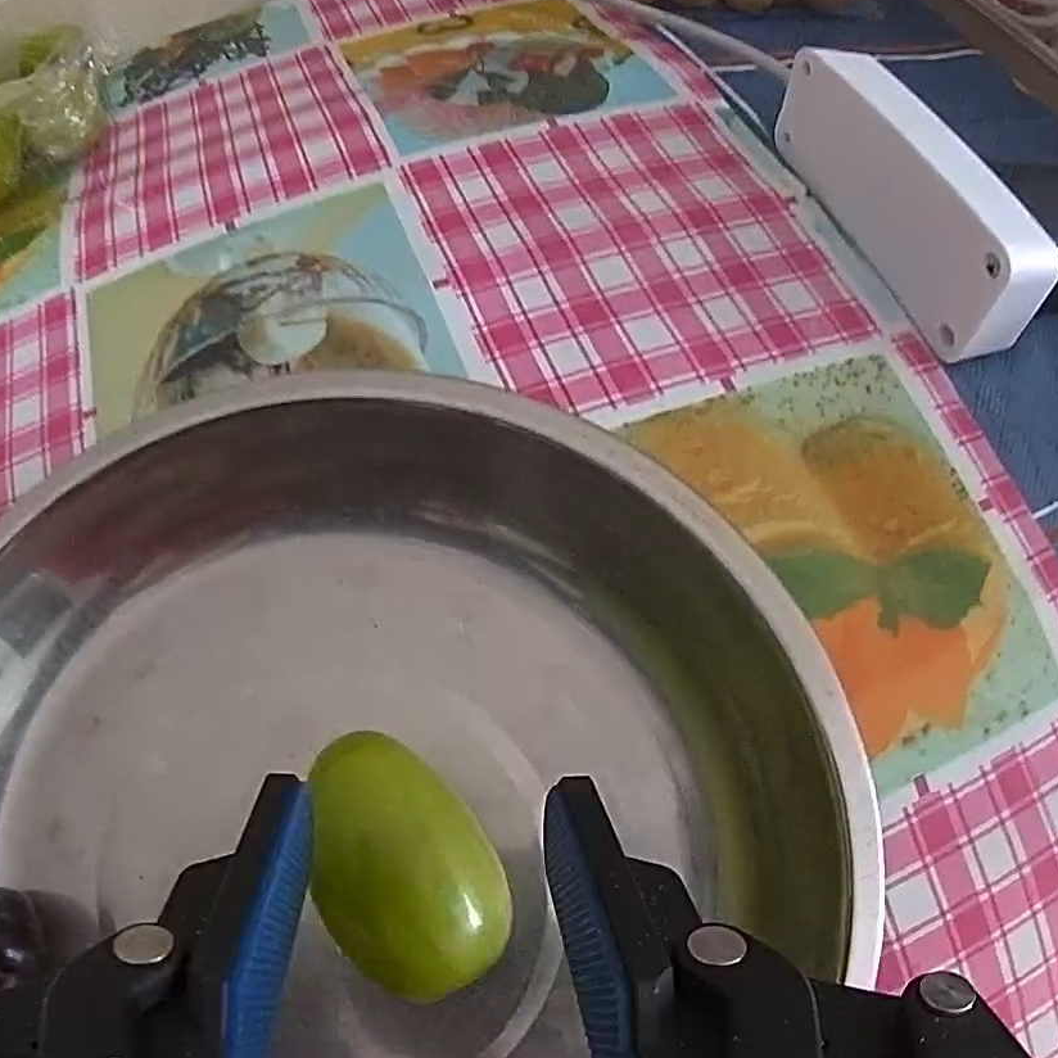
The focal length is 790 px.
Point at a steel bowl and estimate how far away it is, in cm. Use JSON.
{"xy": [279, 566], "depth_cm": 20.0}
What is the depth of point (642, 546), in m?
0.167
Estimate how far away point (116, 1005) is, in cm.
6.8
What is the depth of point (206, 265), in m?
0.248
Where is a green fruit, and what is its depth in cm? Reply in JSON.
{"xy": [407, 880], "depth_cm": 14.1}
